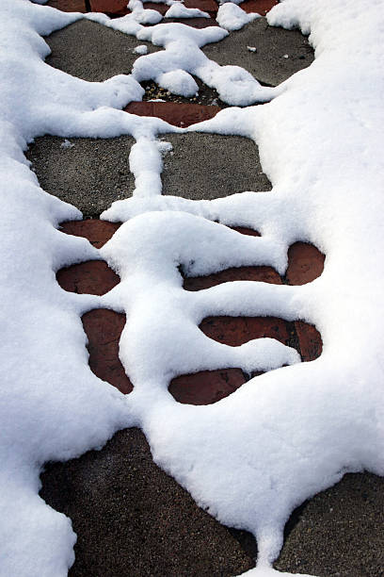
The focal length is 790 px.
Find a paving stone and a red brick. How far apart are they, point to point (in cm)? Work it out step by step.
Paving stone: pixel (136, 517), depth ≈ 106.8 cm
Red brick: pixel (232, 276), depth ≈ 129.5 cm
Offset in the image plane ≈ 35.7 cm
Depth offset = 129.5 − 106.8 = 22.7 cm
Straight-line distance = √(offset in the image plane² + depth offset²) = √(35.7² + 22.7²) = 42.3 cm
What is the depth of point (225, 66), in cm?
171.2
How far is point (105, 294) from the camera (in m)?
1.257
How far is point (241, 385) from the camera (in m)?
1.174
